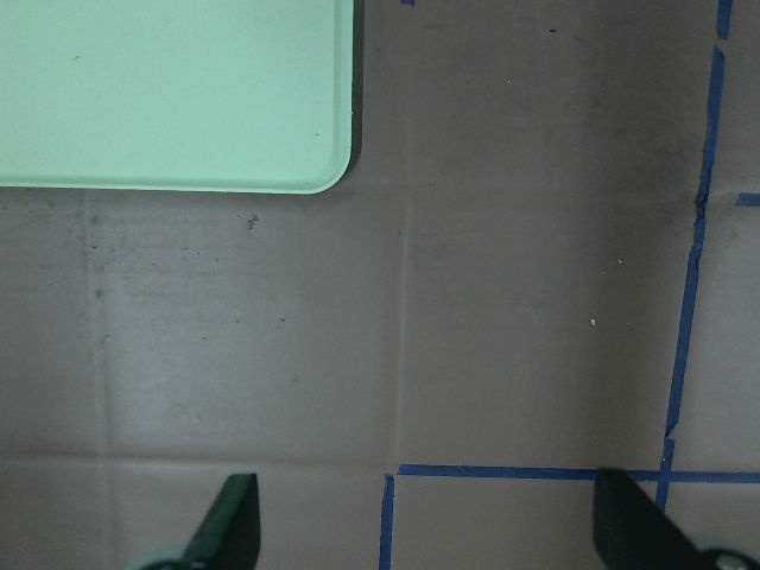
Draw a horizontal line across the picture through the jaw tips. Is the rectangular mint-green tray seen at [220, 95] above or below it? In the picture, the rectangular mint-green tray seen at [220, 95] is above the jaw tips.
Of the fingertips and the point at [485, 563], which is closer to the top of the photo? The fingertips are closer to the top edge than the point at [485, 563].
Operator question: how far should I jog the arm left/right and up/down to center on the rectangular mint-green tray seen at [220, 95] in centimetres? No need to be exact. Shift it 14 centimetres left and 17 centimetres up.
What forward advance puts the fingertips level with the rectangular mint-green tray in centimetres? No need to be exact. Roughly 27 centimetres.
